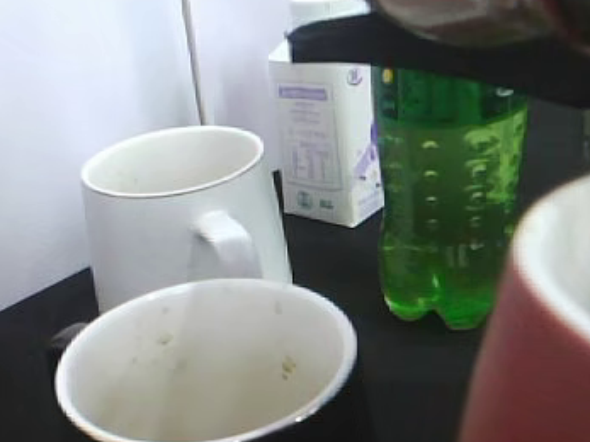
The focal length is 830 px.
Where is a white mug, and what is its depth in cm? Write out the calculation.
Pixel: (181, 201)
Endpoints: (87, 228), (275, 197)
Size in the image = sqrt((275 - 87)^2 + (228 - 197)^2) = 191 px
Physical size ≈ 8.0 cm
Depth = focal length * physical size / size in the image = 830 * 8.0 / 191 = 34.8 cm
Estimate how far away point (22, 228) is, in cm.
43.9
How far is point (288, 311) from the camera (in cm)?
23.9
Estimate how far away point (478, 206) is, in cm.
32.2
